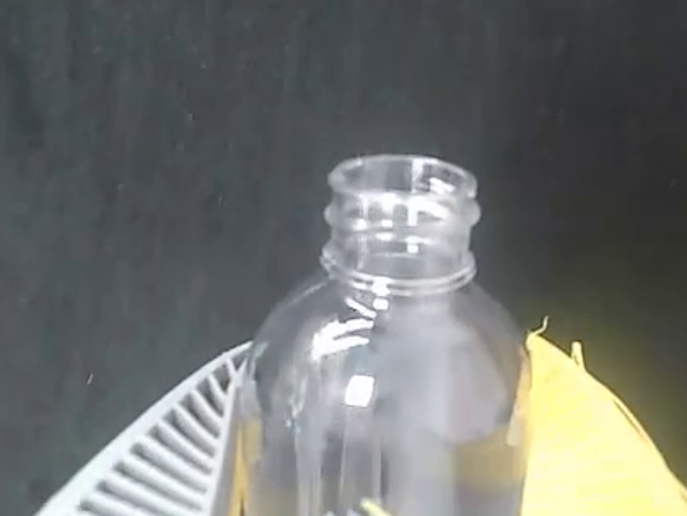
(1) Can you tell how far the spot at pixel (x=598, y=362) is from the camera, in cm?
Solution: 18.0 centimeters
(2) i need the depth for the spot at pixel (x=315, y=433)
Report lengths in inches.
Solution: 4.1 inches
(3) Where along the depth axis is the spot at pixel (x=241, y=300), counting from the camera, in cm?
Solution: 18.6 centimeters
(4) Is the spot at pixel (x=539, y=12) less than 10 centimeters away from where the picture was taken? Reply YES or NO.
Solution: NO
